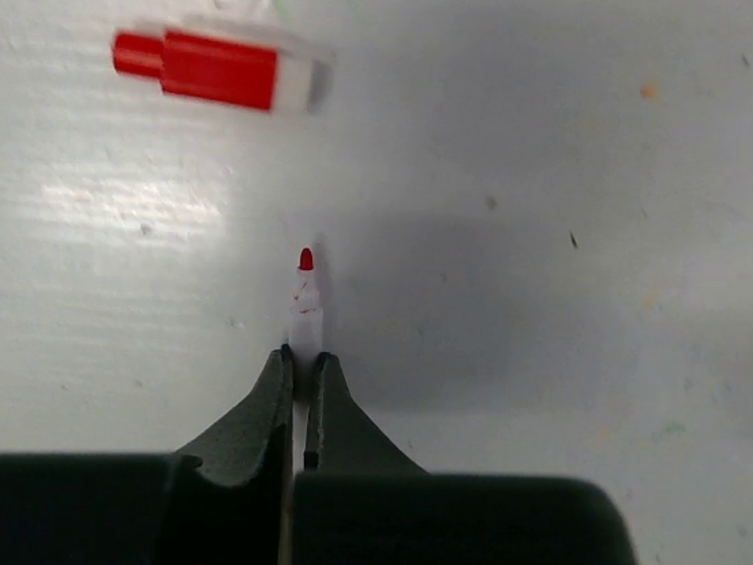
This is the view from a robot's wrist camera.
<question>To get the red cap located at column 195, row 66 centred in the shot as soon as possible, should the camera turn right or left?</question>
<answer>left</answer>
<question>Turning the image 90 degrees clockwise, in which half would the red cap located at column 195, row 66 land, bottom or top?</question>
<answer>top</answer>
